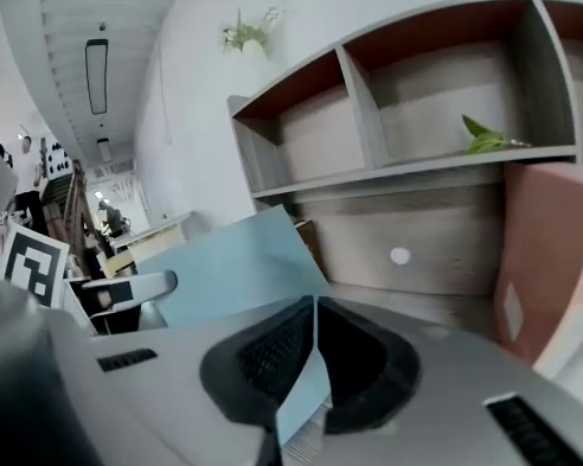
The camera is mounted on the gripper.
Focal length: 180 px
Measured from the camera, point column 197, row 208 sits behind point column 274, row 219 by 85.1 cm.
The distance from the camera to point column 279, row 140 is 48.4 cm.
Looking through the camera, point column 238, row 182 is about 71.8 cm away.
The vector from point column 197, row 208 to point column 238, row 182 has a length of 60.4 cm.
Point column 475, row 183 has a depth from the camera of 21.7 cm.
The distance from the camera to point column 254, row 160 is 44.6 cm.
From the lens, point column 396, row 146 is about 29.7 cm away.
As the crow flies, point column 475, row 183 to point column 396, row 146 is 17.5 cm.
